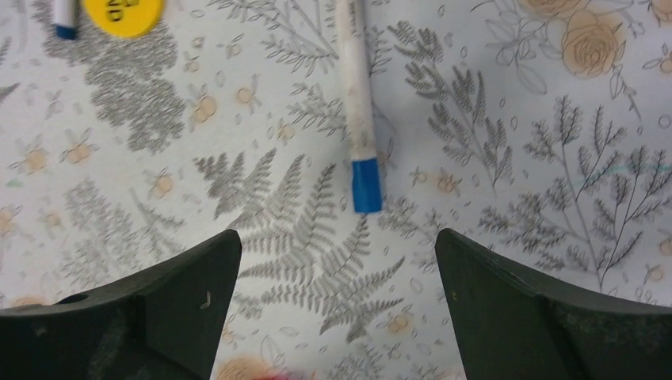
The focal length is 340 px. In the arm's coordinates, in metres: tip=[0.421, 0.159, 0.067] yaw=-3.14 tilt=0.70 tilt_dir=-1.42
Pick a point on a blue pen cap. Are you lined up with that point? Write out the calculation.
Blue pen cap: at (367, 194)
Spot straight below the gripper: (351, 205)
Error right in the image ~ 0.011 m
Error up in the image ~ 0.009 m
Image right, in the arm's axes = (cos(yaw), sin(yaw)) = (cos(-3.14), sin(-3.14)) = (-1.000, -0.002)
Image up, in the arm's axes = (-sin(yaw), cos(yaw)) = (0.002, -1.000)
Move = error right * image right + error up * image up = 0.011 * (-1.000, -0.002) + 0.009 * (0.002, -1.000) = (-0.011, -0.009) m
New position = tip + move = (0.421, 0.159) + (-0.011, -0.009) = (0.410, 0.150) m
Length of the move = sqrt((-0.011)**2 + (-0.009)**2) = 0.014 m
Lined up (within 0.02 m)? 0.014 < 0.02, so yes
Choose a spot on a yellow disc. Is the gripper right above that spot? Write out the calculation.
Yellow disc: at (127, 17)
Spot straight below the gripper: (351, 205)
Error right in the image ~ -0.131 m
Error up in the image ~ 0.111 m
Image right, in the arm's axes = (cos(yaw), sin(yaw)) = (cos(-3.14), sin(-3.14)) = (-1.000, -0.002)
Image up, in the arm's axes = (-sin(yaw), cos(yaw)) = (0.002, -1.000)
Move = error right * image right + error up * image up = -0.131 * (-1.000, -0.002) + 0.111 * (0.002, -1.000) = (0.131, -0.111) m
New position = tip + move = (0.421, 0.159) + (0.131, -0.111) = (0.552, 0.048) m
Length of the move = sqrt(0.131**2 + (-0.111)**2) = 0.172 m
Lined up (within 0.02 m)? 0.172 >= 0.02, so no
